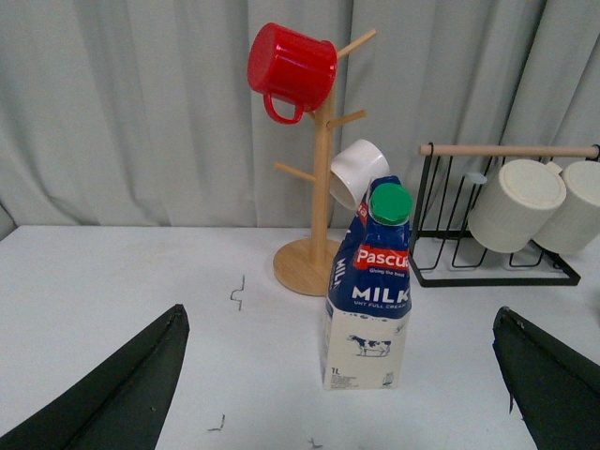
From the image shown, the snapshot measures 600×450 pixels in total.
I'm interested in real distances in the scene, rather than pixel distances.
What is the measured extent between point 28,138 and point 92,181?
99 mm

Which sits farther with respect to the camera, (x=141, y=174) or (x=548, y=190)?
(x=141, y=174)

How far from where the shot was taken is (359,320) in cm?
31.2

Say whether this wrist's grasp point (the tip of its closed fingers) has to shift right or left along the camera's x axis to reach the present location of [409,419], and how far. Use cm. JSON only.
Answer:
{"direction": "right", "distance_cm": 9.4}

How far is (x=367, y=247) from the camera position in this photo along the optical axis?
0.917 feet

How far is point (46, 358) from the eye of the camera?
1.320 feet

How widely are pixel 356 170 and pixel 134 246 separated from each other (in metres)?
0.366

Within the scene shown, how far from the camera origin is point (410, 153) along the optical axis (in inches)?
21.71

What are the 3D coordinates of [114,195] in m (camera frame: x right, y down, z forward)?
(-0.292, -0.056, 0.587)

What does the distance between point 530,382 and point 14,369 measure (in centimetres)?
48.0

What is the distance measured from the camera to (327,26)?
45.3 cm

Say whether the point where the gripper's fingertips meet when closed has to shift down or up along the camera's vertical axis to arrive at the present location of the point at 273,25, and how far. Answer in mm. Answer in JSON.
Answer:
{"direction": "up", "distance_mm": 215}

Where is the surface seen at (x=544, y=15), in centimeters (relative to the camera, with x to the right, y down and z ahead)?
(29.7, -26.2, 45.2)

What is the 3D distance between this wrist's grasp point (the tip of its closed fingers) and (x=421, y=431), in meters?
0.305

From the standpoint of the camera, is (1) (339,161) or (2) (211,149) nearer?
(1) (339,161)

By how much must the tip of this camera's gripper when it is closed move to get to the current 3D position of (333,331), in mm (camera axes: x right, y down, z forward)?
(20, 66, 224)

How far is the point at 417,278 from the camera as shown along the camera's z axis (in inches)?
20.78

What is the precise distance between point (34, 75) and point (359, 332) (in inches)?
20.01

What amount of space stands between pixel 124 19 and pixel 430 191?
47.1 cm

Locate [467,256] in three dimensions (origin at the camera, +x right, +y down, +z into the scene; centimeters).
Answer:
(25.3, 3.9, 56.4)

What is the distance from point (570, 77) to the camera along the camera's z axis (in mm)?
480

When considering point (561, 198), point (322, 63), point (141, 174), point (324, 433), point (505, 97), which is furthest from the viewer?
point (141, 174)

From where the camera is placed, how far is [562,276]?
531 mm

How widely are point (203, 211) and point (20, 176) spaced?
27.8 cm

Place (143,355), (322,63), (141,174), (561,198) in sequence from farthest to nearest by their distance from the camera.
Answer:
(141,174)
(561,198)
(322,63)
(143,355)

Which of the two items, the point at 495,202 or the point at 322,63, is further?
the point at 495,202

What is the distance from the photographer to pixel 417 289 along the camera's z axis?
510 mm
